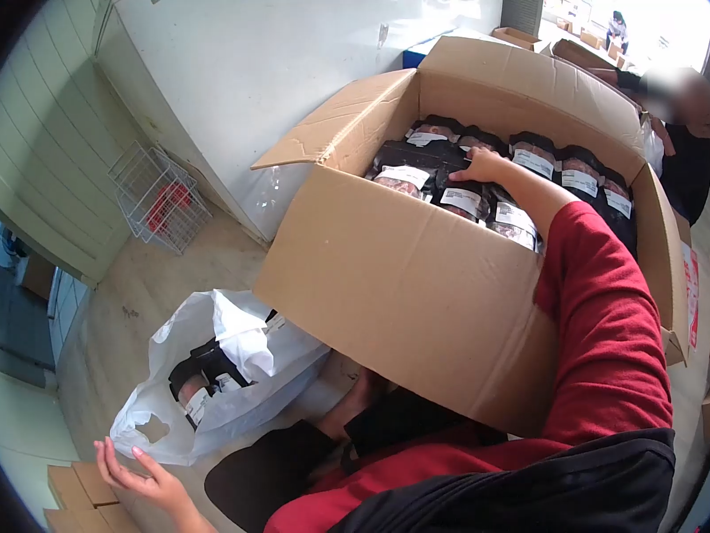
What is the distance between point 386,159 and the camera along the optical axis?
52.5 centimetres

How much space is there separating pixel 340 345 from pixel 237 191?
18.01 inches

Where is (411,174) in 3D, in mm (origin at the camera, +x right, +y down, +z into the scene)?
(100, -165, 462)

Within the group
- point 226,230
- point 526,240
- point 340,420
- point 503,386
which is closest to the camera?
point 503,386

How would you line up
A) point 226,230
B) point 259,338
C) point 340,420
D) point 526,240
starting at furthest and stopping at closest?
1. point 226,230
2. point 340,420
3. point 526,240
4. point 259,338

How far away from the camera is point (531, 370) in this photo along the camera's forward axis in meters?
0.241

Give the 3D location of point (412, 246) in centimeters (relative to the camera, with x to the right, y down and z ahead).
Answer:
(6.7, -2.3, 31.1)

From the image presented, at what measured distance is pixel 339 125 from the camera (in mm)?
431

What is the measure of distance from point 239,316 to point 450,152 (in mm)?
507

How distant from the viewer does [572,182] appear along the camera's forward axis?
41.2 centimetres

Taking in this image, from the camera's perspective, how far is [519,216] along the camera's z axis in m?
0.400

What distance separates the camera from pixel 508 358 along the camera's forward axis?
0.843 ft

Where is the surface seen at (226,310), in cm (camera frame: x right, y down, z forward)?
(-16.4, 5.5, 31.7)

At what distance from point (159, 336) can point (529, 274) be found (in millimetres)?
539

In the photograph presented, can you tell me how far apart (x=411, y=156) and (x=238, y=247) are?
2.020 feet

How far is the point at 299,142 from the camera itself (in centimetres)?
46.1

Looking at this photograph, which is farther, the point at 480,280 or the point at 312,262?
the point at 312,262

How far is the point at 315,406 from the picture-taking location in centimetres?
58.9

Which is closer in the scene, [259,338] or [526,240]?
[259,338]

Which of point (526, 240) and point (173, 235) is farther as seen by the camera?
point (173, 235)

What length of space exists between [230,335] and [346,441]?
1.327 ft

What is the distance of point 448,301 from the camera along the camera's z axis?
0.291m

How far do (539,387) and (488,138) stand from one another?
0.561 metres
